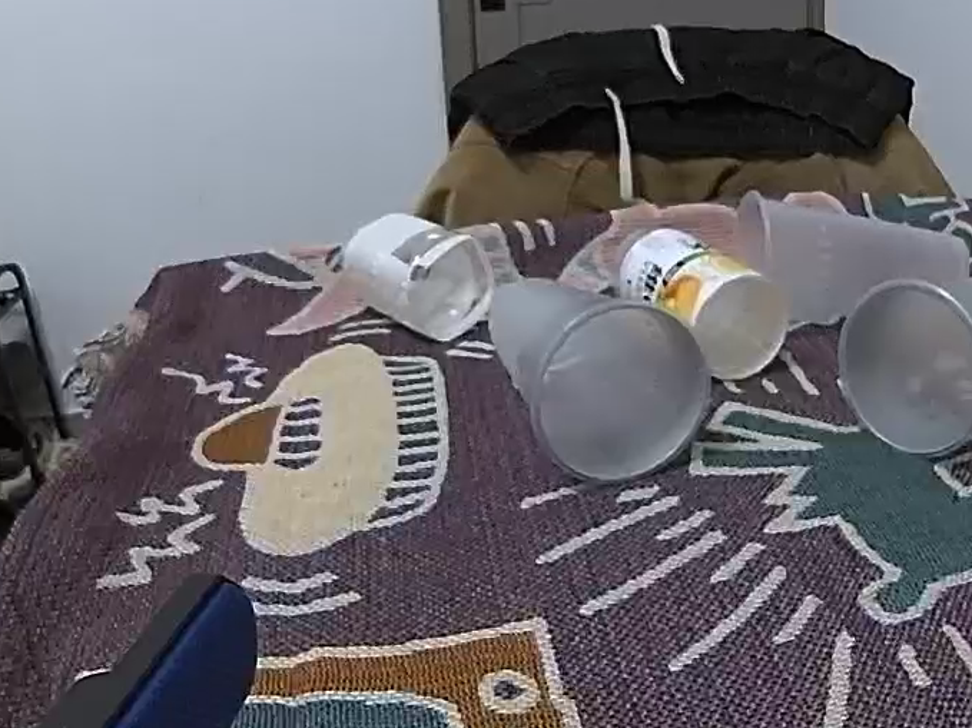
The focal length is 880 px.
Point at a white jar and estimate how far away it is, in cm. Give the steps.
Location: (418, 272)
Opposite edges: (395, 319), (442, 227)
Span in pixels = sqrt((442 - 395)^2 + (319 - 227)^2) = 103 px
True span ≈ 6.7 cm
Depth = focal length * true span / span in pixels = 880 * 6.7 / 103 = 57.2 cm
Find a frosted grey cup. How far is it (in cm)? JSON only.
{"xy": [604, 379], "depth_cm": 39.7}
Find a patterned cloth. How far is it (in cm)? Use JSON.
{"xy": [683, 615], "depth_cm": 32.1}
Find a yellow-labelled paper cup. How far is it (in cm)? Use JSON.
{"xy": [705, 293], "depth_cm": 48.4}
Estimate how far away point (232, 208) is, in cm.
179.8
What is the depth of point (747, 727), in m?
0.267
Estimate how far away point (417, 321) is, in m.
0.563
